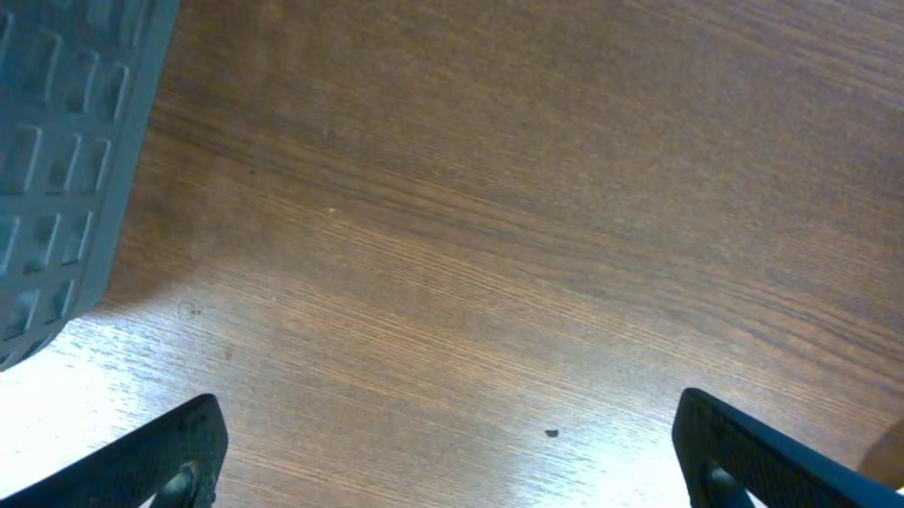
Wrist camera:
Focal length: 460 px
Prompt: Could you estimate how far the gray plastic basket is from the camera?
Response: Approx. 19.2 centimeters

